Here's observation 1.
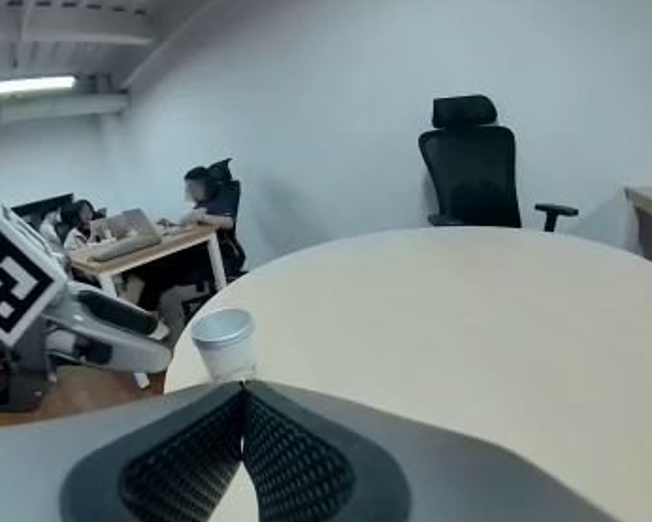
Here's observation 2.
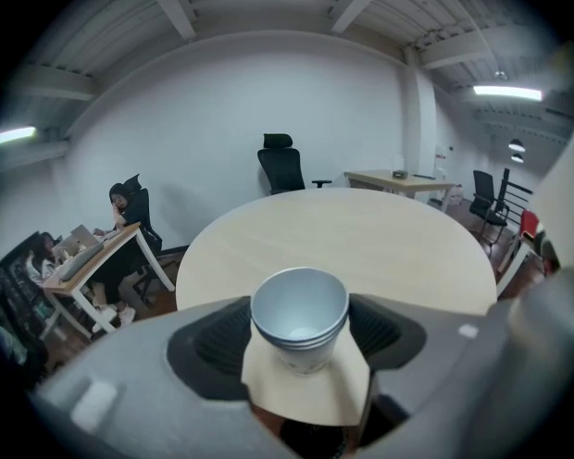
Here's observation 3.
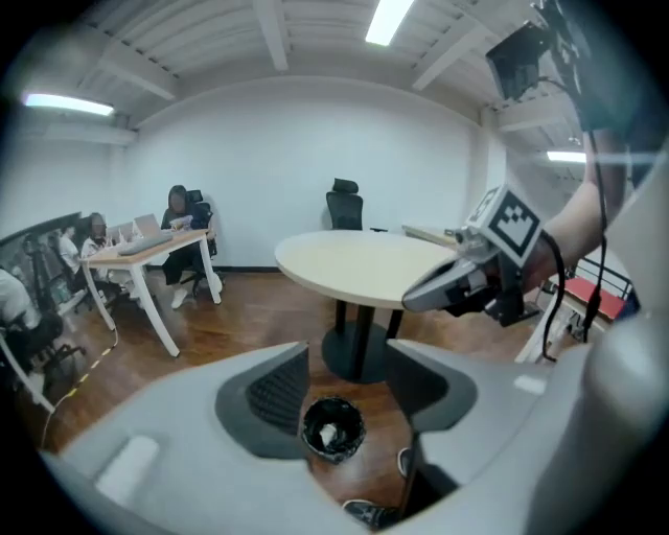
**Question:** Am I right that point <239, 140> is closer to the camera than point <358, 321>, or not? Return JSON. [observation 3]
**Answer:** {"answer": false}

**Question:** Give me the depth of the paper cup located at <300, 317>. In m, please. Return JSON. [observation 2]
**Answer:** {"answer_m": 0.11}

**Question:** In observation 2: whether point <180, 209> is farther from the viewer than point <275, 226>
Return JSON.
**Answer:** {"answer": true}

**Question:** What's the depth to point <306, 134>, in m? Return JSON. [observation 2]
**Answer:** {"answer_m": 1.30}

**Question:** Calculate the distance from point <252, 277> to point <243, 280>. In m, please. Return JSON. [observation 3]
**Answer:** {"answer_m": 0.13}

